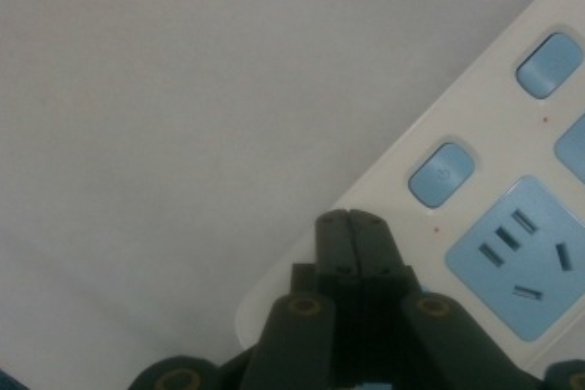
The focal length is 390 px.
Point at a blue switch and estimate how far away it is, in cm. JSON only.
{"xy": [555, 58], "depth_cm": 10.6}
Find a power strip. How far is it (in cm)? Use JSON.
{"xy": [528, 188], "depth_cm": 10.7}
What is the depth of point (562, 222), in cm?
10.6
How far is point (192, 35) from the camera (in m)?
0.140
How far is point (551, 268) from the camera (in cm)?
10.6
